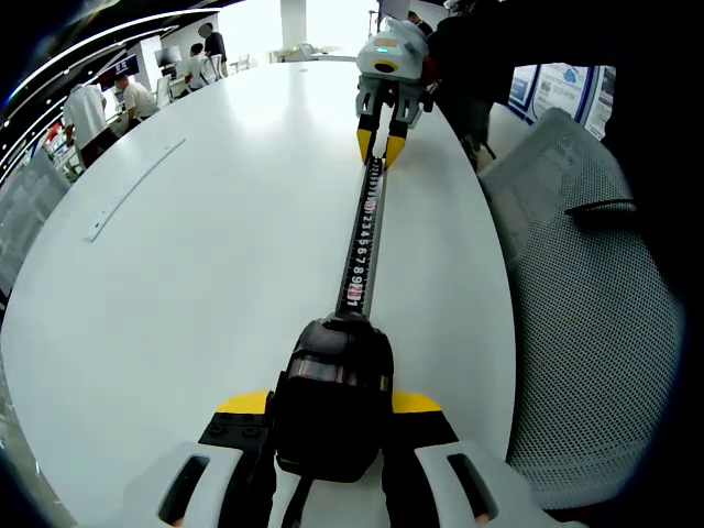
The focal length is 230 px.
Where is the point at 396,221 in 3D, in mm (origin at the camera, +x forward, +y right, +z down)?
(228, 58, -57)

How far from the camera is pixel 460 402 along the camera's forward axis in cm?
14.1

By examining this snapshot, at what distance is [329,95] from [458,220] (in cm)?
49.8

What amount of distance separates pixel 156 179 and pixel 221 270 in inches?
10.99

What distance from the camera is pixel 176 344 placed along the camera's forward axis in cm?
15.6

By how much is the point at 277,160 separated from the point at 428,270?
0.799 ft

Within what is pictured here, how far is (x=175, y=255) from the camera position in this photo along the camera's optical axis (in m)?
0.20

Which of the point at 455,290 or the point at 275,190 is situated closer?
the point at 455,290

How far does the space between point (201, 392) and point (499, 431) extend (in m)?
0.24

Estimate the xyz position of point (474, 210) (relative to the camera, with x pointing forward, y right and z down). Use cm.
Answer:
(24.6, 16.7, -8.3)

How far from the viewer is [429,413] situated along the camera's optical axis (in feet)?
0.26

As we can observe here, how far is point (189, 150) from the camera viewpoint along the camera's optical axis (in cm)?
32.9

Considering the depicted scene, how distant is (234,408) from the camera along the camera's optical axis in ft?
0.26

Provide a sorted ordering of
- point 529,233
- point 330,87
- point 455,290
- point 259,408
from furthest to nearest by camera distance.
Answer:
point 330,87 → point 529,233 → point 455,290 → point 259,408

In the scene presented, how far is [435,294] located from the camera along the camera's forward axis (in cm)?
18.7

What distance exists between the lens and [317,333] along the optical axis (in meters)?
0.09

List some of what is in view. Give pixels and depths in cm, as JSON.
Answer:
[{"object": "black tape measure case", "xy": [336, 397], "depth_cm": 6.9}]

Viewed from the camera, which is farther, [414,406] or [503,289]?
[503,289]
